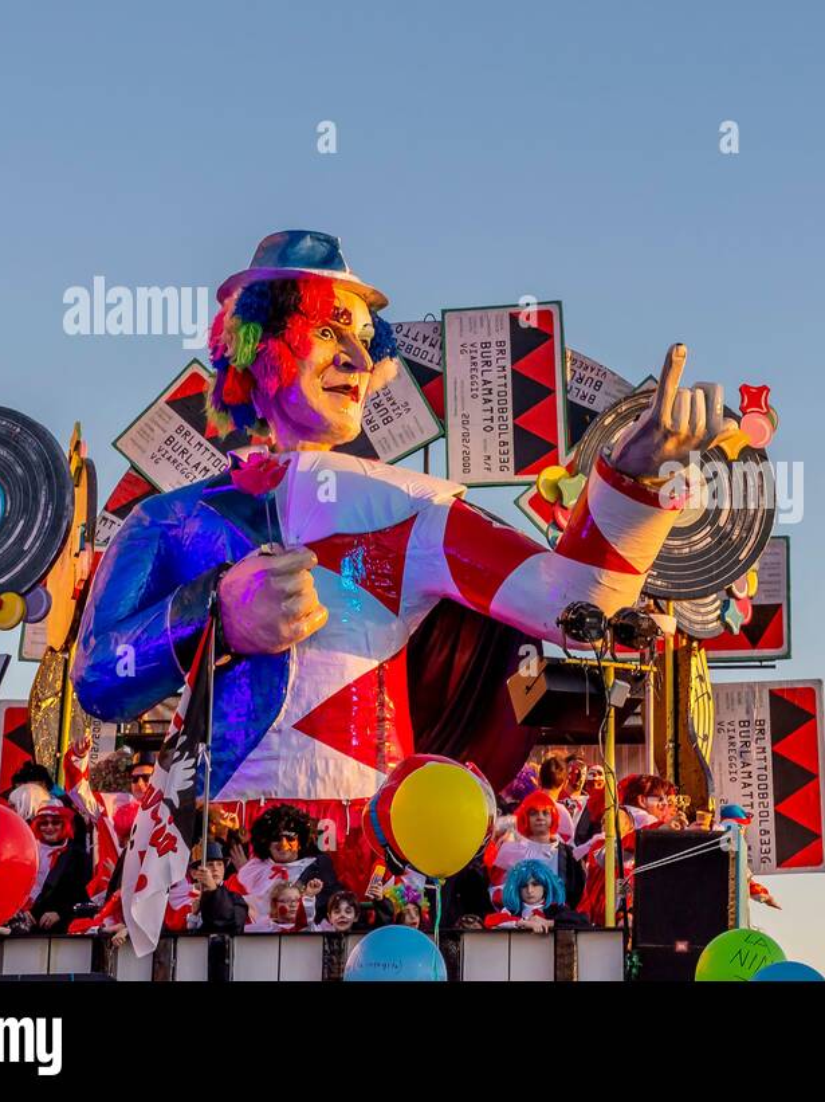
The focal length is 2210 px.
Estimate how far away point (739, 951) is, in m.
9.664
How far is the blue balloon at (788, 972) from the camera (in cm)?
879.7
